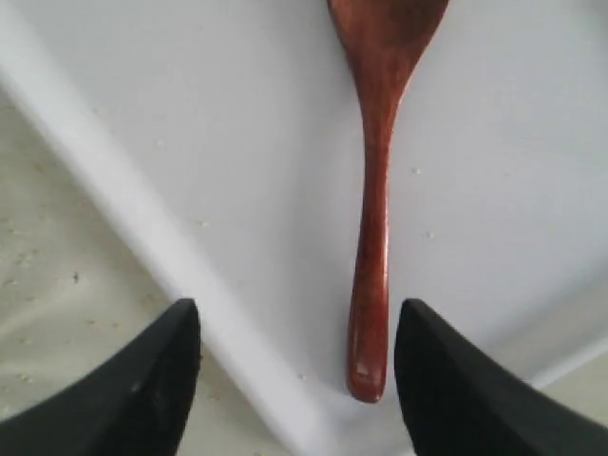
(1) What distance separates the spot at pixel (424, 299) from the camera?
Solution: 180 millimetres
(2) closer to camera: the spot at pixel (192, 328) or the spot at pixel (108, 68)?
Solution: The spot at pixel (192, 328)
(3) Who's closer to the camera, the spot at pixel (20, 403) or the spot at pixel (596, 110)?
Solution: The spot at pixel (596, 110)
(4) Estimate how far from the lens the spot at pixel (595, 110) is.
Solution: 162 millimetres
